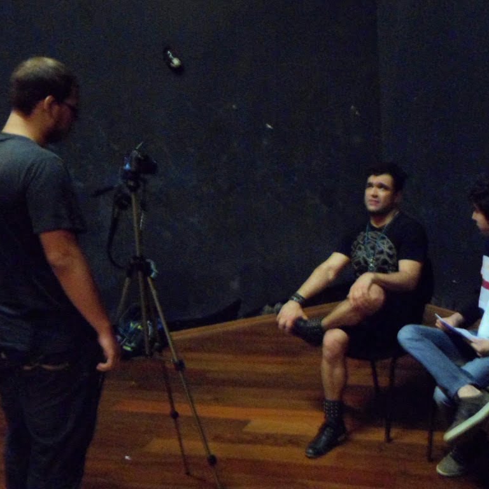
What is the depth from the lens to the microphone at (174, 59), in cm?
480.3
